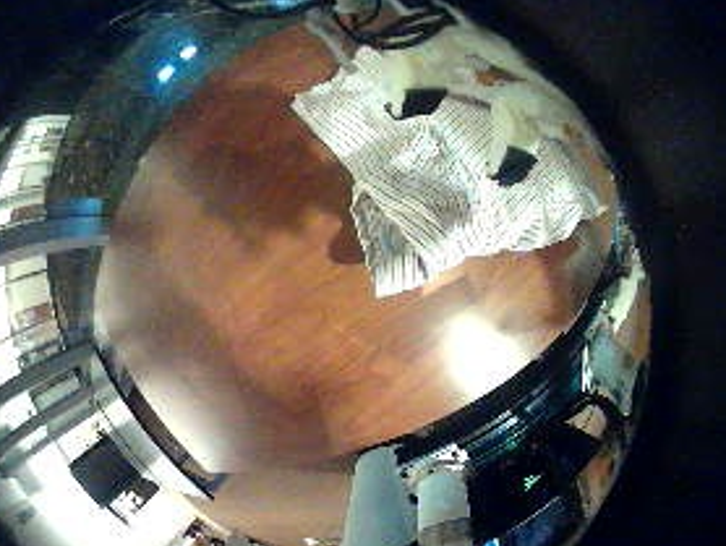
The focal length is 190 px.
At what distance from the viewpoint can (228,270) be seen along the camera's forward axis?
19.7cm

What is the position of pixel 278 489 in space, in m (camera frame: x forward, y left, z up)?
(1.001, 0.659, -2.068)

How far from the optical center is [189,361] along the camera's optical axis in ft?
0.666

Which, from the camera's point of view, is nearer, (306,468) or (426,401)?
(426,401)

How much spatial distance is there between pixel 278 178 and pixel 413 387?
10.82 inches

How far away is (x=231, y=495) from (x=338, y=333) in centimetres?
308.1

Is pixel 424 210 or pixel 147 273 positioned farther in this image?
pixel 147 273

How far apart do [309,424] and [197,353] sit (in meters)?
0.203

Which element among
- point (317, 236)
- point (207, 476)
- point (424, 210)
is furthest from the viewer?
point (207, 476)

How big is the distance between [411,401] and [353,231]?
20.0 centimetres

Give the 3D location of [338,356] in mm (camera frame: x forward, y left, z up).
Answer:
(202, 24, -91)

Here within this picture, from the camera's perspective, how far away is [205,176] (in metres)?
0.191

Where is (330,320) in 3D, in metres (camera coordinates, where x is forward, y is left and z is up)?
(0.200, 0.033, -0.049)

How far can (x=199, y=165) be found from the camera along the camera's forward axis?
19.0 centimetres

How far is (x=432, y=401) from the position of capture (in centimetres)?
20.4

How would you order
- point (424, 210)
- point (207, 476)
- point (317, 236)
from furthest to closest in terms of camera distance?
point (207, 476), point (317, 236), point (424, 210)

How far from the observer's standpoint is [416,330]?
0.200m

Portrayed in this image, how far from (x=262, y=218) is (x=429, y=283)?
18.5cm

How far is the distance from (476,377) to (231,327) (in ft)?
1.014

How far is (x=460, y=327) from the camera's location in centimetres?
20.0

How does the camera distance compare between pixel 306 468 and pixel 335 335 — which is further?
pixel 306 468

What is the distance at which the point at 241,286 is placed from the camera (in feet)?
0.650

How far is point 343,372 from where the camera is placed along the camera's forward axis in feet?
0.663
